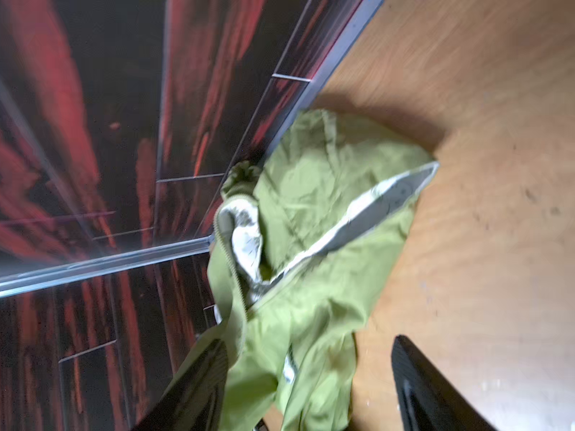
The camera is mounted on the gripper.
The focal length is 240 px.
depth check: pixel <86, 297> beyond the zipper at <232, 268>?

Yes

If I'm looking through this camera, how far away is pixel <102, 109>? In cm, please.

It's about 26 centimetres away.

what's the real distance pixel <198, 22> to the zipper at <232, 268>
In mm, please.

Approximately 281 millimetres.

